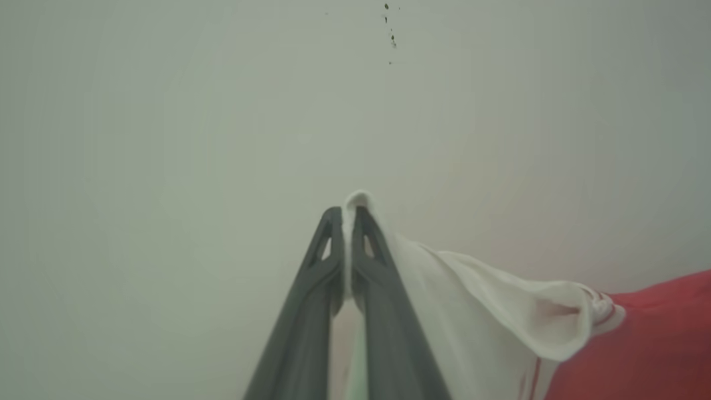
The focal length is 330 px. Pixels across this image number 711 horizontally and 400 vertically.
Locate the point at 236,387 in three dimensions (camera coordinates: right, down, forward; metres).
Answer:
(-0.086, 0.136, 0.238)

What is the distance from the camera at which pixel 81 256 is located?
218 millimetres

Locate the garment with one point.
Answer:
(503, 308)

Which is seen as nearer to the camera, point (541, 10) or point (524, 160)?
point (524, 160)

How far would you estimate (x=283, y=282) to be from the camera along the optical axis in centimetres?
24.4

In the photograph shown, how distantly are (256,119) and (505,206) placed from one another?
0.248 meters

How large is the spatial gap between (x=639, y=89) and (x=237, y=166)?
415mm

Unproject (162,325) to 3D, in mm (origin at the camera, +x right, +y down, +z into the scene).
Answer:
(-133, 87, 228)

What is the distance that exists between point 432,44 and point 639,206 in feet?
0.851

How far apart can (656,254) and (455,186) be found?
0.760 feet

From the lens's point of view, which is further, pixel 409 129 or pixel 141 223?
pixel 409 129

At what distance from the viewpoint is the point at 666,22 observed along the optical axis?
37.7cm

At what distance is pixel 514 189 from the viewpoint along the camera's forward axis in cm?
27.8

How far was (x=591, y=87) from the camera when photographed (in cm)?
31.4

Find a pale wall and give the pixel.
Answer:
[137, 131]

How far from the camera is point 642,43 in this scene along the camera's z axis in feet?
1.189

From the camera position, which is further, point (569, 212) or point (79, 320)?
point (569, 212)

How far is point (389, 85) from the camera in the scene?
1.003 ft

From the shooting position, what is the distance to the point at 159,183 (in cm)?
23.7
